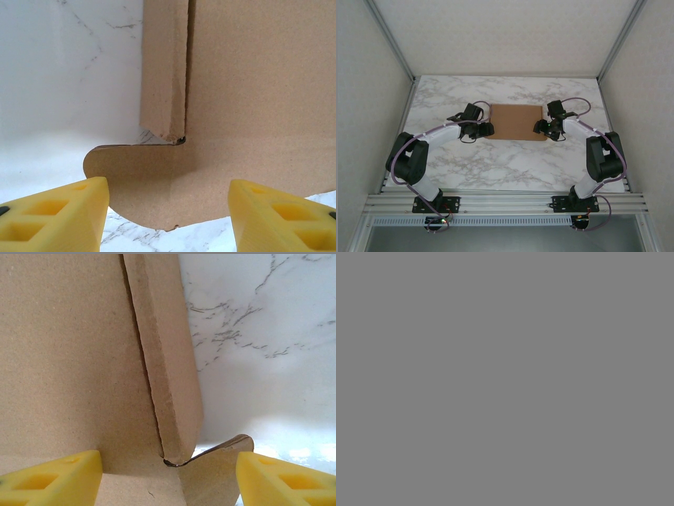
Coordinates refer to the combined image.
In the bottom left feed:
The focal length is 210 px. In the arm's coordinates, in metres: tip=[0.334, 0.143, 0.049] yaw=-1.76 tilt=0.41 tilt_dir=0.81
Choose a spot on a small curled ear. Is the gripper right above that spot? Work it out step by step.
Small curled ear: at (222, 461)
Spot straight below the gripper: (169, 461)
Error right in the picture ≈ 0.022 m
Error up in the picture ≈ -0.005 m
Picture right, in the arm's axes = (cos(yaw), sin(yaw)) = (cos(-1.76), sin(-1.76)) = (-0.188, -0.982)
Picture up, in the arm's axes = (-sin(yaw), cos(yaw)) = (0.982, -0.188)
Move = error right × picture right + error up × picture up = 0.022 × (-0.188, -0.982) + (-0.005) × (0.982, -0.188) = (-0.009, -0.021) m
Goal = tip + move = (0.334, 0.143) + (-0.009, -0.021) = (0.325, 0.122) m
Length of the move = √((-0.009)² + (-0.021)²) = 0.023 m
Lined up (within 0.02 m)? 0.023 ≥ 0.02, so no
